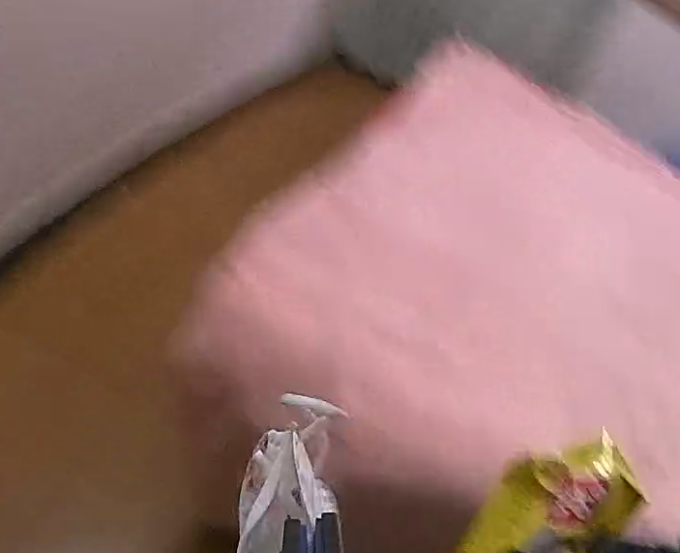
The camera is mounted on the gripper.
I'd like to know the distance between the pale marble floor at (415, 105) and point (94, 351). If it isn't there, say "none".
none
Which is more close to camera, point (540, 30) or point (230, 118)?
The nearer one is point (230, 118).
